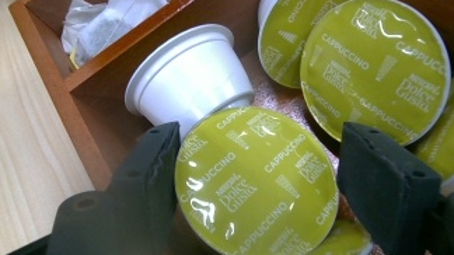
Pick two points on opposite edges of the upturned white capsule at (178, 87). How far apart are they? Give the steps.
Real span ~ 4.7 cm
Endpoints: (132, 112), (237, 56)
Apparent span = sqrt((237 - 132)**2 + (112 - 56)**2) = 119 px
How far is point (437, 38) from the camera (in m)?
0.090
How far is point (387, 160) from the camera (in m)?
0.071
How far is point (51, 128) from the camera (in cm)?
17.2
